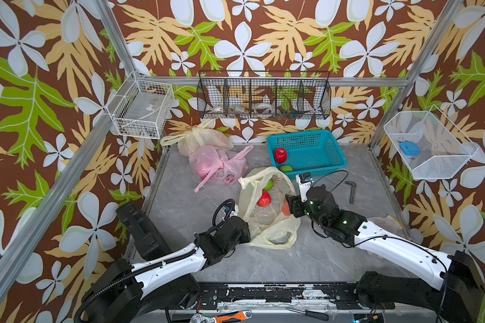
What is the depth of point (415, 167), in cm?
71.5
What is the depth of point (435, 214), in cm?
81.6
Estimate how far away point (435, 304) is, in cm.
44.4
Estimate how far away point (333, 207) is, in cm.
59.4
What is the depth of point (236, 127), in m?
1.178
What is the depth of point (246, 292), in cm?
77.1
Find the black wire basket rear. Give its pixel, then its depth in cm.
(226, 94), 97.9 cm
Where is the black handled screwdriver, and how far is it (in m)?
(321, 315), 0.713 m
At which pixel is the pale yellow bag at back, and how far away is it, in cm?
(203, 134), 107.0 cm
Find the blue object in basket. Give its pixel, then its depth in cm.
(409, 148), 84.9 cm
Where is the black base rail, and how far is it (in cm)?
(209, 295), 75.6 cm
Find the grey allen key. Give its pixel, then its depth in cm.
(351, 198), 100.6 cm
